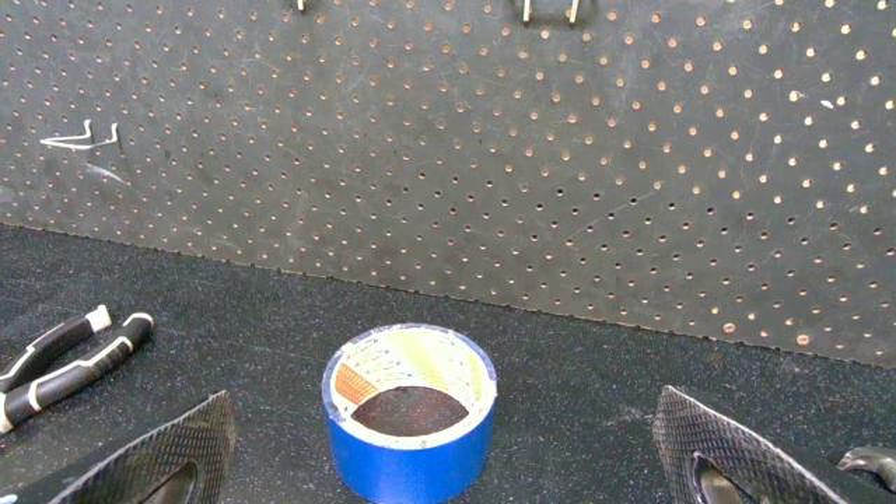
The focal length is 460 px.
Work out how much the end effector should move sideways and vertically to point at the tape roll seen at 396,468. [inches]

left: 1.0 inches; down: 4.7 inches

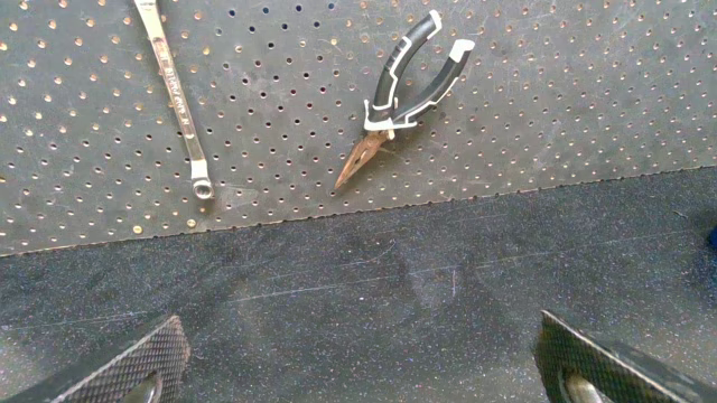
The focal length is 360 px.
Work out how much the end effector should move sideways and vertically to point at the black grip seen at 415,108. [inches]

right: 1.5 inches; up: 0.4 inches

